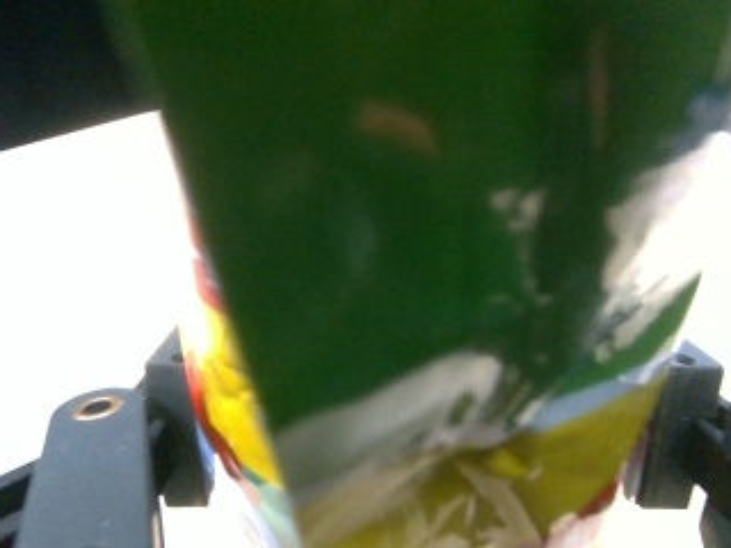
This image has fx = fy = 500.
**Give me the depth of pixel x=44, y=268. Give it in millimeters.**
274

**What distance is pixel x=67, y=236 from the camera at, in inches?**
12.0

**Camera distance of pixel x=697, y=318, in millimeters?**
197

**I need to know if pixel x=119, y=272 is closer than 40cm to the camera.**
yes

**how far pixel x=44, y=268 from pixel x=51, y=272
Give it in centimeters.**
1.0

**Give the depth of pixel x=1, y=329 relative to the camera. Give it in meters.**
0.226

